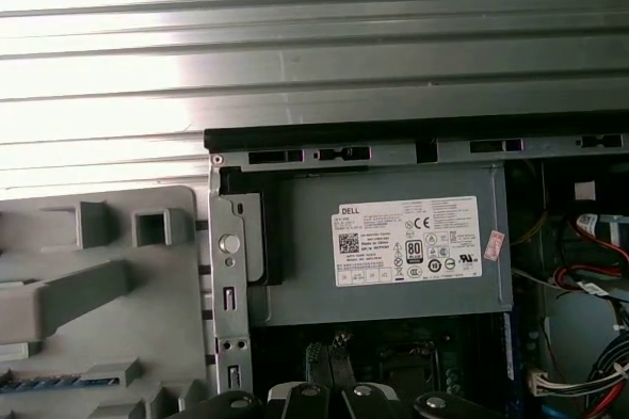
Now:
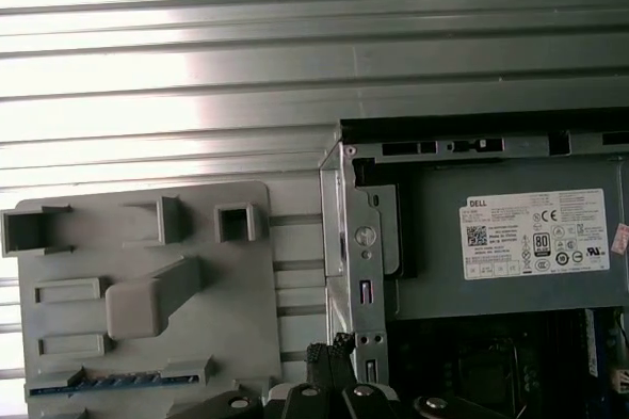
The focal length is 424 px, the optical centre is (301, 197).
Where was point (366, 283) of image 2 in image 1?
[229, 289]
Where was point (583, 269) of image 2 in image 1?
[456, 276]
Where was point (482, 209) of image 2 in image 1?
[354, 216]
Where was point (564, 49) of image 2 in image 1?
[491, 54]
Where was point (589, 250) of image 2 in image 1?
[461, 257]
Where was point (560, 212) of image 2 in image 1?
[433, 220]
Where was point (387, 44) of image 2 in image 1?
[314, 49]
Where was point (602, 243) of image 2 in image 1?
[475, 250]
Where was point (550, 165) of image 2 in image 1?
[422, 173]
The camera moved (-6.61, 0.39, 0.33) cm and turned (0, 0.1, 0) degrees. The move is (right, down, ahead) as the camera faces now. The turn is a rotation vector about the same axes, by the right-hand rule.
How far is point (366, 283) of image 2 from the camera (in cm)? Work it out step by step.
Same point in image 1: (229, 289)
Lens distortion: small
Without the rotation = (229, 289) rotated by (0, -0.1, 0) degrees = (228, 289)
Parallax in x = 228 - 366 = -138 px
Pixels from centre = 228 - 301 = -73 px
Depth = (focal length · move right - pixels from centre · move ahead) / parallax = (424 · (-6.61) - (-73) · 0.33) / (-138) = (-2802.64 - (-24.09)) / (-138) = -2778.55 / (-138) = 20.1 cm
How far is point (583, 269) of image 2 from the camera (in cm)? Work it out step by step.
Same point in image 1: (456, 276)
Lens distortion: small
Without the rotation = (456, 276) rotated by (0, -0.1, 0) degrees = (455, 276)
Parallax in x = 455 - 583 = -128 px
Pixels from centre = 455 - 301 = 154 px
Depth = (focal length · move right - pixels from centre · move ahead) / parallax = (424 · (-6.61) - 154 · 0.33) / (-128) = (-2802.64 - 50.82) / (-128) = -2853.46 / (-128) = 22.3 cm
